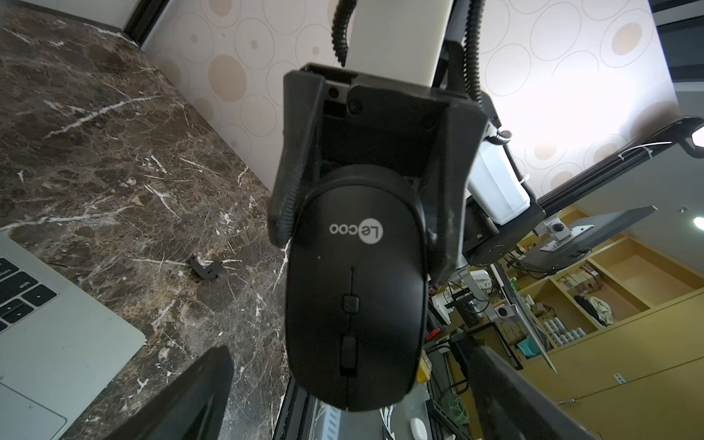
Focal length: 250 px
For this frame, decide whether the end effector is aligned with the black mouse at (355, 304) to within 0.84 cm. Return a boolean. False
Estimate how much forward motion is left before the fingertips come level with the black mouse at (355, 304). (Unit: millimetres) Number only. 8
